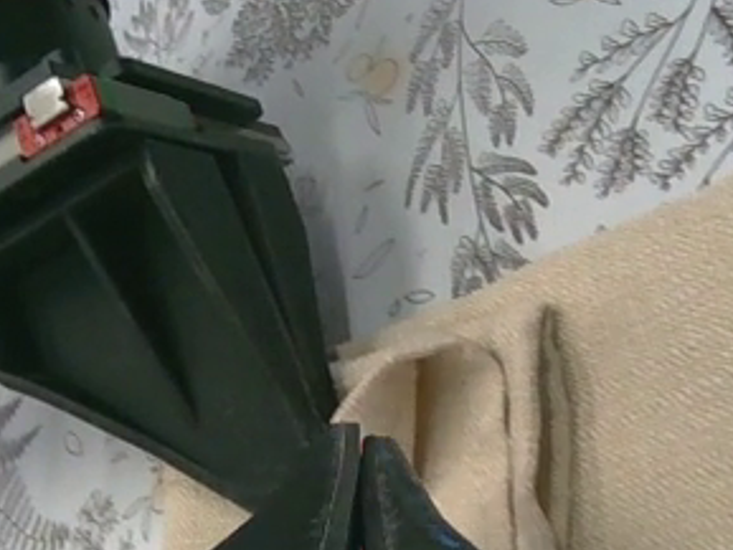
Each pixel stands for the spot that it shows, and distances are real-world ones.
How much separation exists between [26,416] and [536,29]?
19.0 centimetres

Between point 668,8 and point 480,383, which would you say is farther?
point 668,8

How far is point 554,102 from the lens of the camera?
21.7 cm

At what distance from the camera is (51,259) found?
0.203 metres

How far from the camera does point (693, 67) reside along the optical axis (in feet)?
0.645

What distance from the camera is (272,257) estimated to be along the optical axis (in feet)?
0.669

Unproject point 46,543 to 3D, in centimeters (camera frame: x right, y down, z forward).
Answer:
(-8.8, 7.4, 26.9)

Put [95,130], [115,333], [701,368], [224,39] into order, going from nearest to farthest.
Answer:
[701,368], [95,130], [115,333], [224,39]

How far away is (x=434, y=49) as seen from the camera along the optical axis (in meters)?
0.252

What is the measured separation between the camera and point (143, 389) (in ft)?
0.650

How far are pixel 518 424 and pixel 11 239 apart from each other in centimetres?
10.4

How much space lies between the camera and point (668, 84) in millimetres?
198

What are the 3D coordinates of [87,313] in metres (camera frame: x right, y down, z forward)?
(-0.057, 0.008, 0.202)

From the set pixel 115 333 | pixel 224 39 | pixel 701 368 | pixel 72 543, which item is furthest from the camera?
pixel 224 39

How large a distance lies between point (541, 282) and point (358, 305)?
56 mm

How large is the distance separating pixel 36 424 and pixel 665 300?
0.205 metres

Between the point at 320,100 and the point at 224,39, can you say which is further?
the point at 224,39

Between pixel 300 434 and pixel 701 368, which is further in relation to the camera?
pixel 300 434

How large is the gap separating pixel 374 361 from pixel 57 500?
126mm

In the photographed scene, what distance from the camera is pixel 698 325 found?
0.524 ft

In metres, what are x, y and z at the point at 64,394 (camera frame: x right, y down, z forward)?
(-0.062, 0.025, 0.203)

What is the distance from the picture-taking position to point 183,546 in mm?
225

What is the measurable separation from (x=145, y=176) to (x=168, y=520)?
0.296 ft
